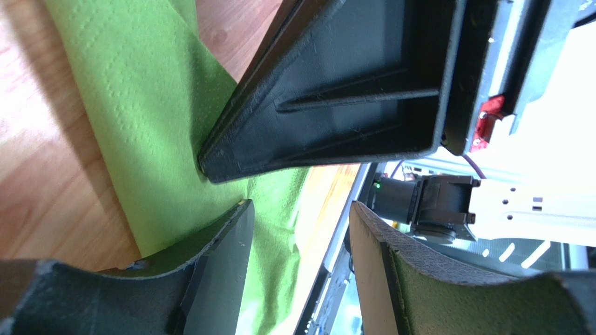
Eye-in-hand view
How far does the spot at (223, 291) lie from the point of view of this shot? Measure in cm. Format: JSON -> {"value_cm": 9.6}
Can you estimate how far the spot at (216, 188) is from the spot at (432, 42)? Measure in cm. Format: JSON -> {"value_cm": 9.4}
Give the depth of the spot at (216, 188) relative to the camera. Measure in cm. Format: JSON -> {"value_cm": 12.6}
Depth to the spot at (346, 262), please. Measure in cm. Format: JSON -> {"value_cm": 41.2}
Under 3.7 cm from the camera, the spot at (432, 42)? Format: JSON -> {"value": false}
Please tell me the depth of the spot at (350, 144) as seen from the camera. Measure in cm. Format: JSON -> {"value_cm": 10.9}
